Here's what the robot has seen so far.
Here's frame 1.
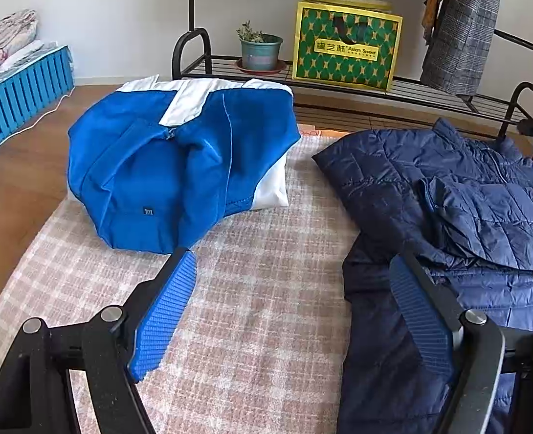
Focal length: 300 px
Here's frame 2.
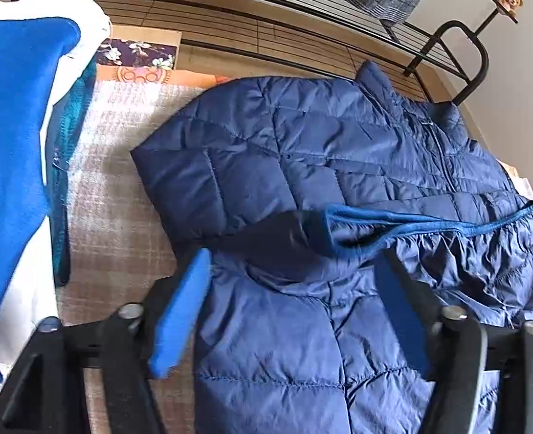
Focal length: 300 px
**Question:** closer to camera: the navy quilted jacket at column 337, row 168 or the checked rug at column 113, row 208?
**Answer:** checked rug

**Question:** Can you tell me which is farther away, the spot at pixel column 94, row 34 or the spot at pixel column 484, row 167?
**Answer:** spot at pixel column 484, row 167

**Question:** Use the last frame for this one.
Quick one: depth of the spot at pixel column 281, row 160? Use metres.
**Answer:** 0.246

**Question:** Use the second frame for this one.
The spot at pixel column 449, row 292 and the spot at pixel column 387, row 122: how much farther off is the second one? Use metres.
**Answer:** 0.072

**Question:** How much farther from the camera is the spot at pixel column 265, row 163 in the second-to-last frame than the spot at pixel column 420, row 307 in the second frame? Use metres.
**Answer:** 0.233

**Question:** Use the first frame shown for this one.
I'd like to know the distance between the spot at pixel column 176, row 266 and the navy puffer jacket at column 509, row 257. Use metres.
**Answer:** 0.390

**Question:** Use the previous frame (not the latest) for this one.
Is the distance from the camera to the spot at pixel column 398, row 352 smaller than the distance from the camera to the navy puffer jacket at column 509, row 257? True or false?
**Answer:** true

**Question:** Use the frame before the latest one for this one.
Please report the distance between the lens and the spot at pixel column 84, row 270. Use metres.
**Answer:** 0.347

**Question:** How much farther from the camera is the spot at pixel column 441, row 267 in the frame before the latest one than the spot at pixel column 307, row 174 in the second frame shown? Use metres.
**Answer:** 0.051

